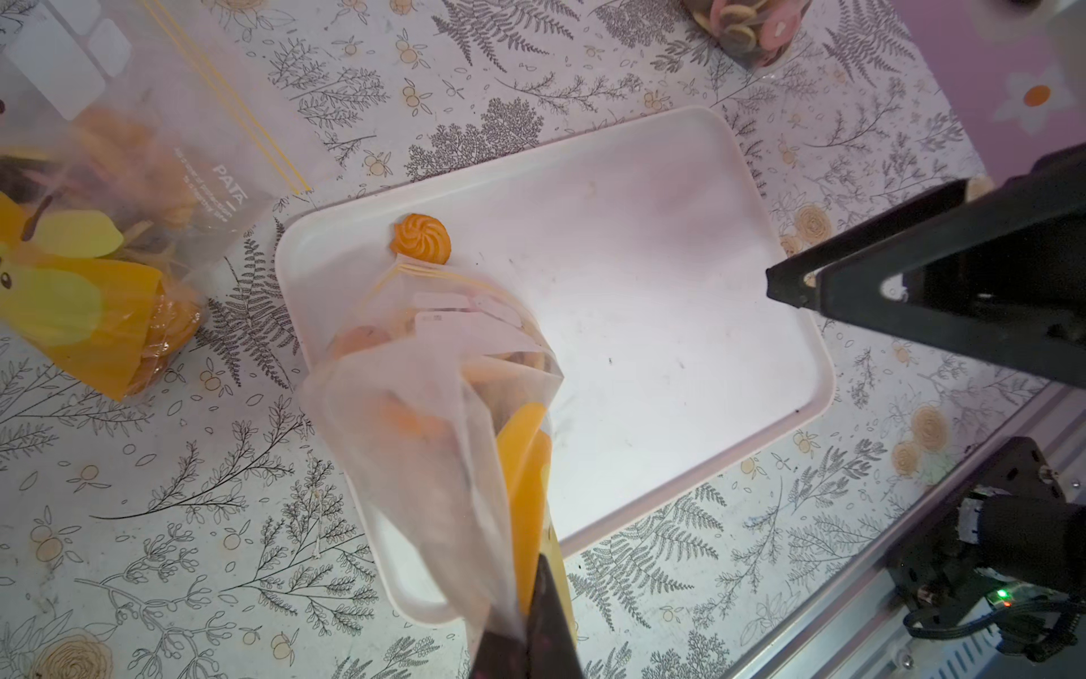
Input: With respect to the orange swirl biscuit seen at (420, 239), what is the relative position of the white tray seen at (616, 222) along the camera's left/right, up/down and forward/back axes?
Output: right by 147 mm, then up by 24 mm, then forward by 42 mm
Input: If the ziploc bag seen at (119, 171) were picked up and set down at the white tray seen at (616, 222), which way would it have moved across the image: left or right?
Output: right
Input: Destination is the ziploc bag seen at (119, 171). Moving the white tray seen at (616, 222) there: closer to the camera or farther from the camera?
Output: closer
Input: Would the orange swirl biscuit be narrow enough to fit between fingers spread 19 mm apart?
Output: no
